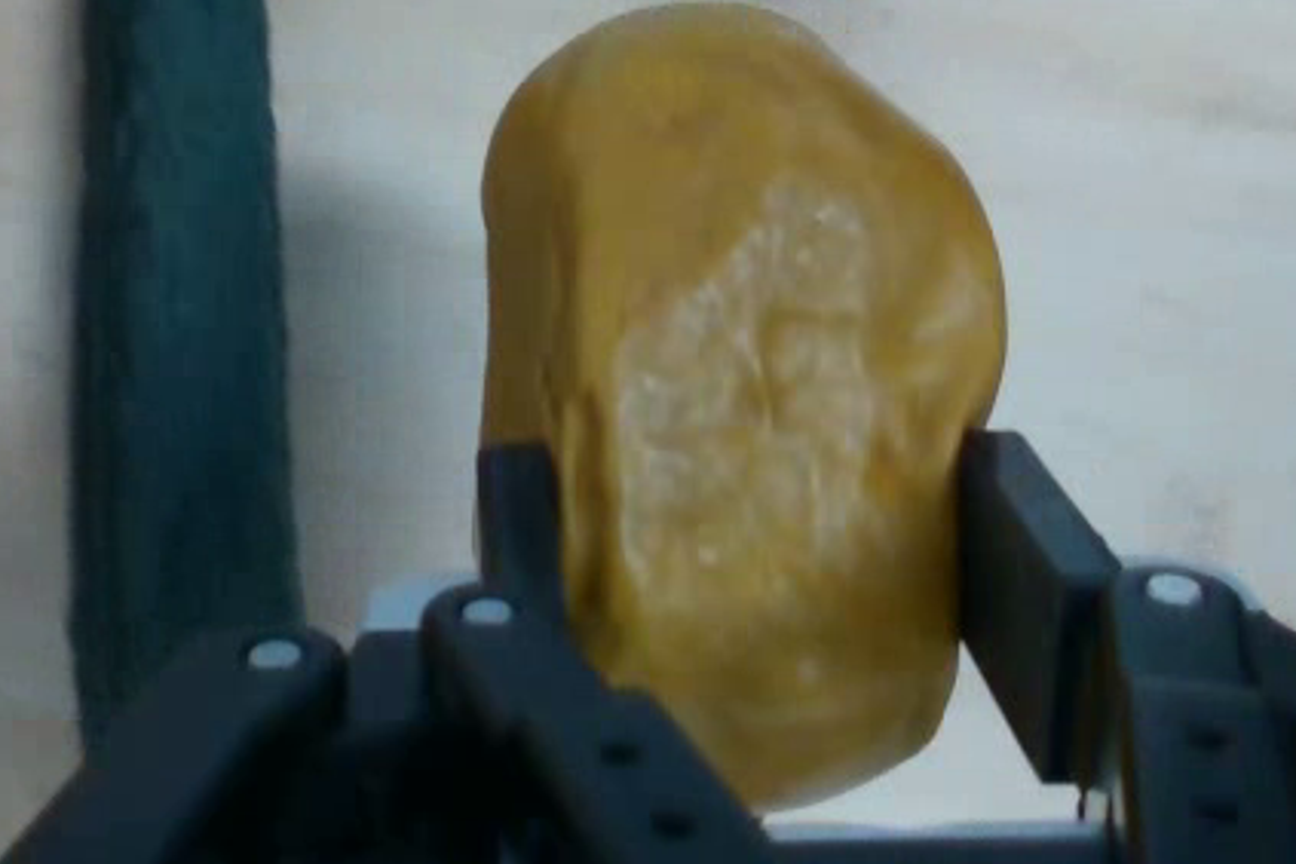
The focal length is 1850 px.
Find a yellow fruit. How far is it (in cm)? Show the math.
Position in the image: (749, 289)
Opposite edges: (485, 402), (988, 408)
Size in pixels = sqrt((988 - 485)**2 + (408 - 402)**2) = 503 px
Real size ~ 5.3 cm
Distance from the camera = focal length * real size / size in pixels = 1850 * 5.3 / 503 = 19.5 cm
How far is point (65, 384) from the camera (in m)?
0.34
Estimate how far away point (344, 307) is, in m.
0.35
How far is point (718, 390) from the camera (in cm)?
18.2
